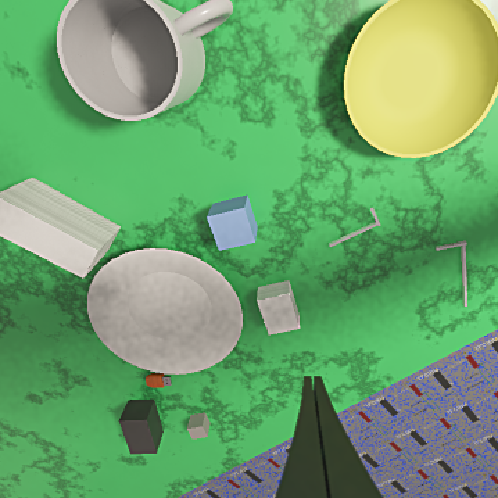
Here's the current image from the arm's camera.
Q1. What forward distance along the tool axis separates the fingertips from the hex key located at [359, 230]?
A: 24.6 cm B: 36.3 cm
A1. A: 24.6 cm

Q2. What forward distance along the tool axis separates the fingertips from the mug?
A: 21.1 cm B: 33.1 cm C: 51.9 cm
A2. A: 21.1 cm

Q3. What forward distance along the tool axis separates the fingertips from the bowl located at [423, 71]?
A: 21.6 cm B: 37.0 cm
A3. A: 21.6 cm

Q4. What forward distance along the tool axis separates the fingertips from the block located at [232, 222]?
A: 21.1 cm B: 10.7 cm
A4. A: 21.1 cm

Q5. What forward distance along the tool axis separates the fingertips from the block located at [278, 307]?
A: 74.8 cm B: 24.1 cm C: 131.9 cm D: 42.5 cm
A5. B: 24.1 cm

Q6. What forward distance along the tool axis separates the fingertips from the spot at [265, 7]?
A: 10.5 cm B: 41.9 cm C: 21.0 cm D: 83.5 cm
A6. C: 21.0 cm

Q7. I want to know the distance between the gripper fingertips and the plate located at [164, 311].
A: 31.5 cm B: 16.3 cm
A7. A: 31.5 cm

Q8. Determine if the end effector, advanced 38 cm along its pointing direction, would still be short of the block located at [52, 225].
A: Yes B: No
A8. B: No

